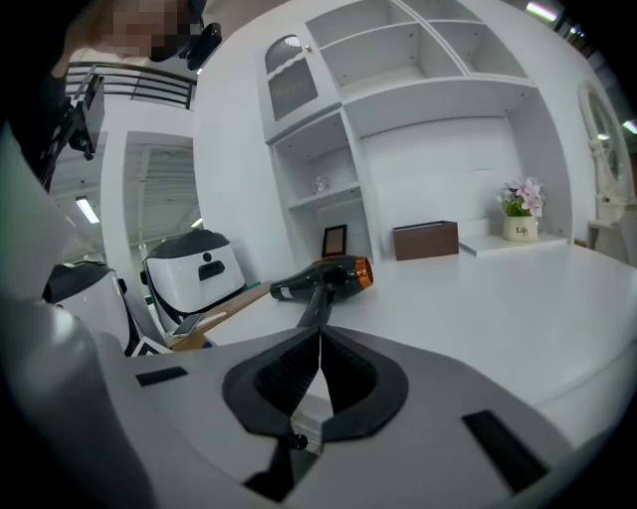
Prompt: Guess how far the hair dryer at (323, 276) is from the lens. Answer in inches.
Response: about 11 in

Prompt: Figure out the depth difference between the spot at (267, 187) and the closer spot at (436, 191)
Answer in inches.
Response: about 13 in

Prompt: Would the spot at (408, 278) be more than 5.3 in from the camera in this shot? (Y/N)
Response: Y

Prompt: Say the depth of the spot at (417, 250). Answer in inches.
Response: about 17 in

